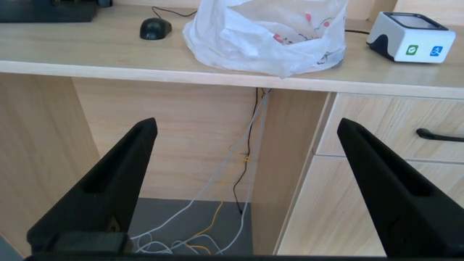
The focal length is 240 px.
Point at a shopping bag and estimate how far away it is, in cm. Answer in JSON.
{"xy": [268, 32], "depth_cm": 26.6}
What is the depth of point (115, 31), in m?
0.511
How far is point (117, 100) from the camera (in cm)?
94.0
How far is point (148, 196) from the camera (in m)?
1.316
